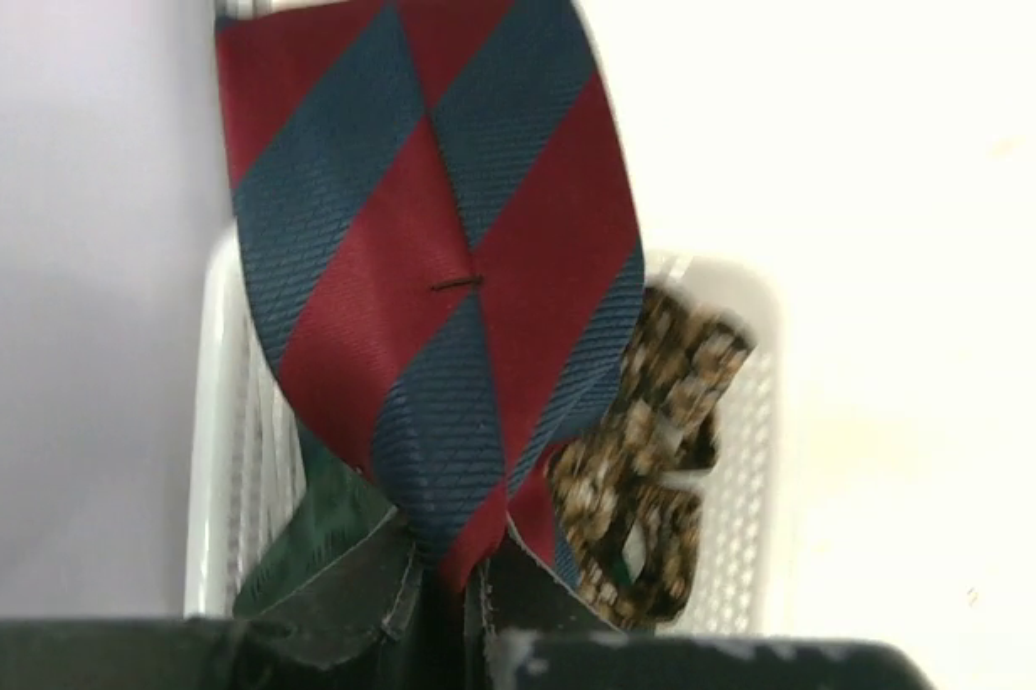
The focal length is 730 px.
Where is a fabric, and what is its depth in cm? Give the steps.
Location: (436, 217)
Endpoints: (254, 319), (641, 257)
Size in pixels = √((641 - 254)² + (319 - 257)²) = 392 px
Physical size ≈ 6.2 cm
Depth = focal length × physical size / size in pixels = 730 × 6.2 / 392 = 11.5 cm
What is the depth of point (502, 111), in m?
0.119
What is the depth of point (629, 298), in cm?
11.7
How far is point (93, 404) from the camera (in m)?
0.323
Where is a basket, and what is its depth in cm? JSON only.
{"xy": [248, 475], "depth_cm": 35.5}
